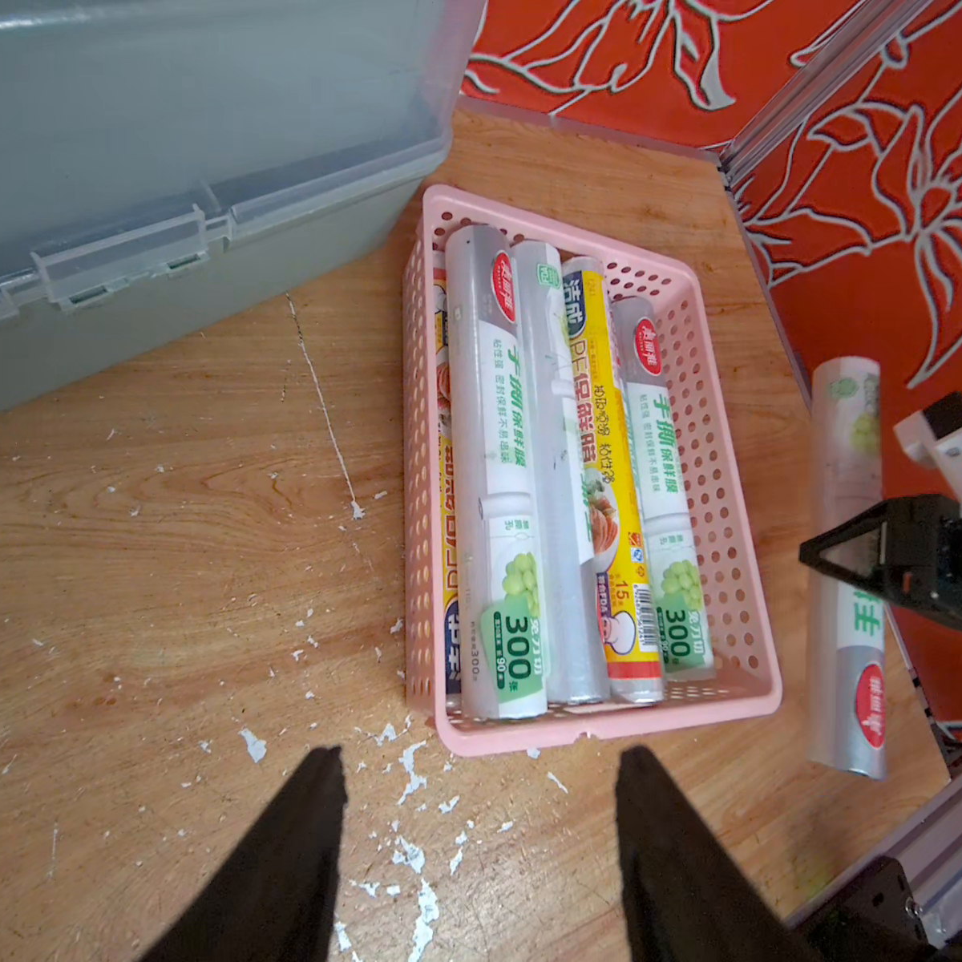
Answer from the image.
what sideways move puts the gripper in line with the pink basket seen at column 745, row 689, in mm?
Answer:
191 mm to the right, more or less.
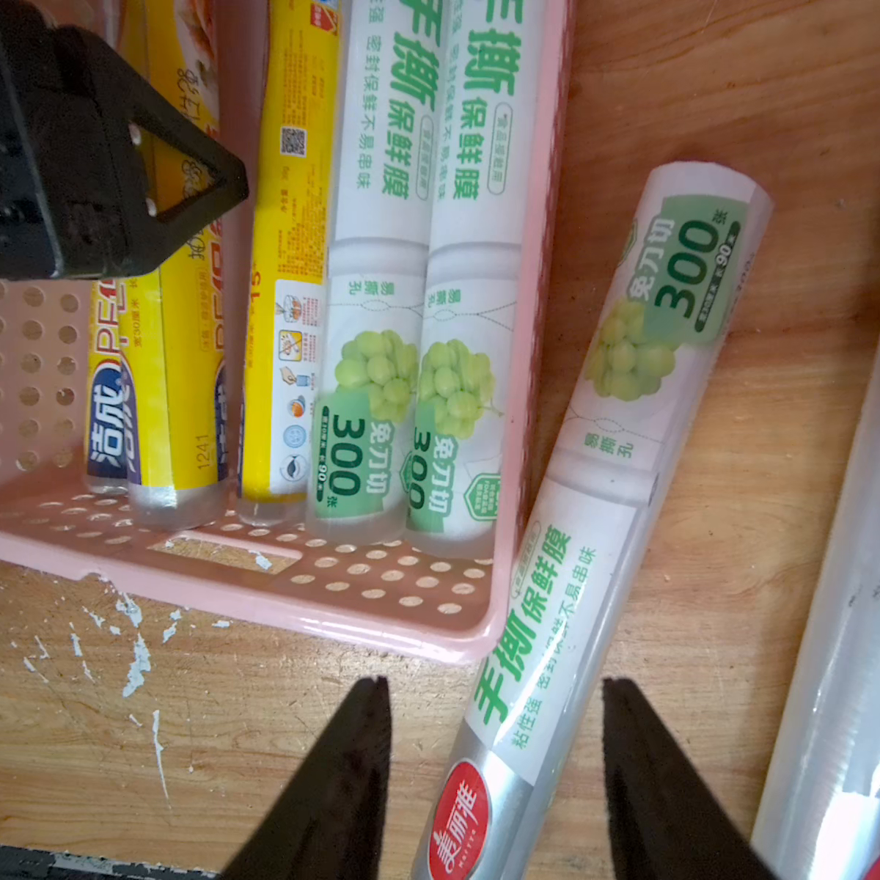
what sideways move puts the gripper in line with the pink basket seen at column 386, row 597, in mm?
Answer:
46 mm to the left, more or less.
